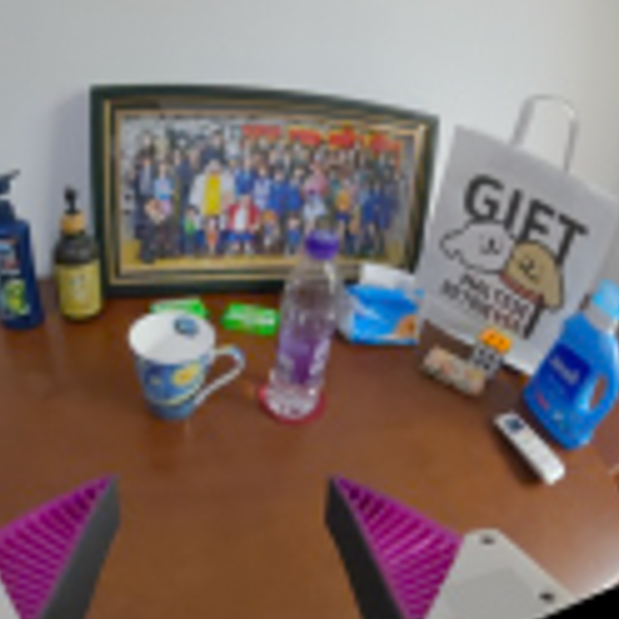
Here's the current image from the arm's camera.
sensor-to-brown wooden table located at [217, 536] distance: 15 inches
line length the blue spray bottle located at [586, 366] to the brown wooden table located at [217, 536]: 21 inches
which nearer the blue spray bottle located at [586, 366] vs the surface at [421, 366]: The blue spray bottle located at [586, 366]
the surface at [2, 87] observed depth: 19 inches
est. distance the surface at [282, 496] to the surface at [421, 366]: 13 inches
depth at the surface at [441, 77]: 30 inches
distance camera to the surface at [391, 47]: 27 inches
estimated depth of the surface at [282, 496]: 17 inches
